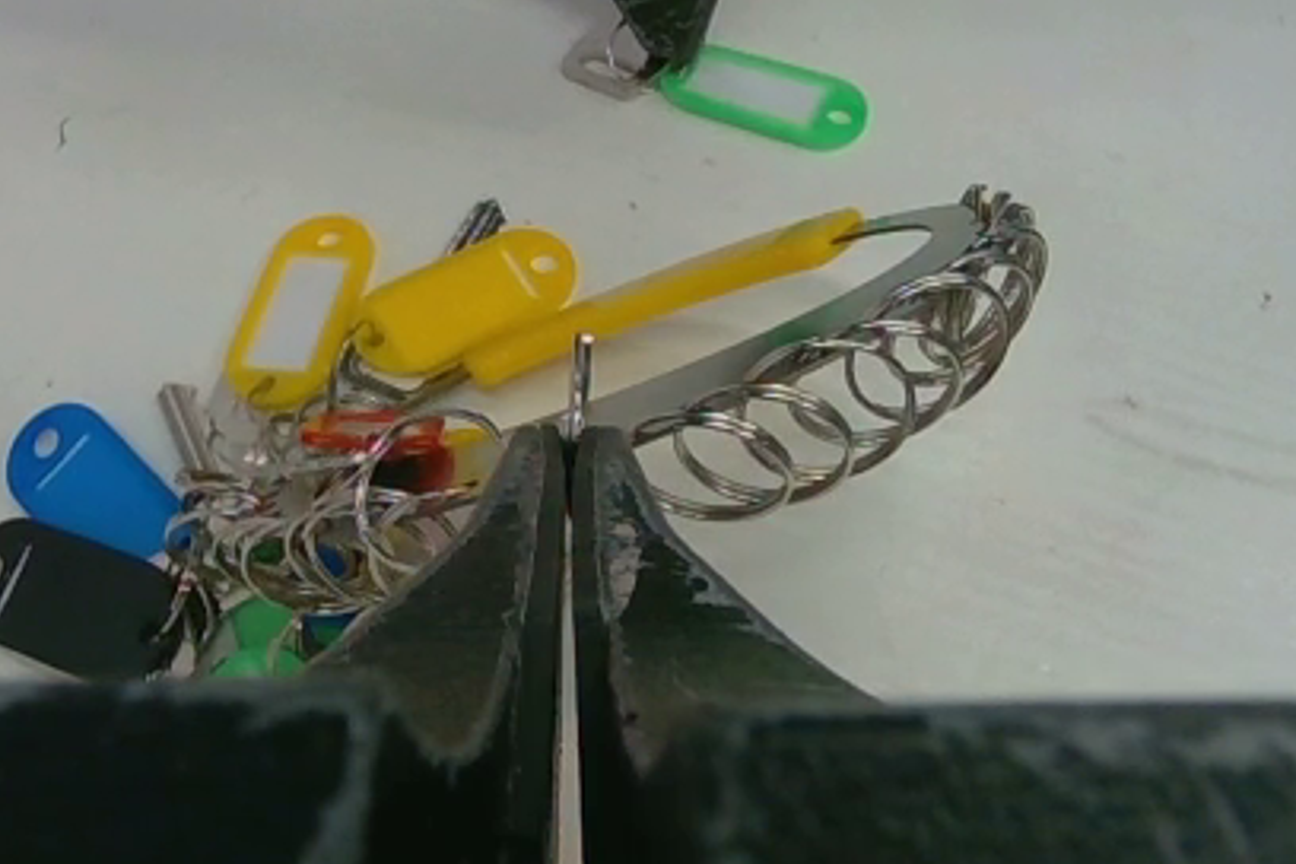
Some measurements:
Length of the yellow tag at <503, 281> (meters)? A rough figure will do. close to 0.05 meters
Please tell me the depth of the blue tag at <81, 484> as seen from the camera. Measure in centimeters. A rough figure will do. I'd estimate 23 centimeters.
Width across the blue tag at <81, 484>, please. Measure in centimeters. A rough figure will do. I'd put it at 2 centimeters.
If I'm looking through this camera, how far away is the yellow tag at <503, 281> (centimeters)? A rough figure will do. Somewhere near 25 centimeters.
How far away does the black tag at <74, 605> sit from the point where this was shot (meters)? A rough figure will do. Roughly 0.21 meters.
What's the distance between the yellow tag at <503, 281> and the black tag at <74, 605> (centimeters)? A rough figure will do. Estimated: 10 centimeters.
